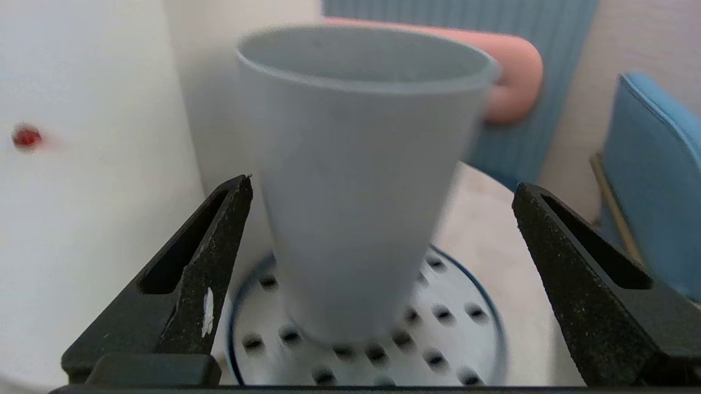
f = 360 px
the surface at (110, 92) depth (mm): 112
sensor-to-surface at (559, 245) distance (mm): 102
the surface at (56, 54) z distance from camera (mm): 104
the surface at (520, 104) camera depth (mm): 934
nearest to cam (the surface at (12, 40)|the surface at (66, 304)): surface at (12, 40)
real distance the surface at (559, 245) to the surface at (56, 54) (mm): 159
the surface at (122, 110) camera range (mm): 116
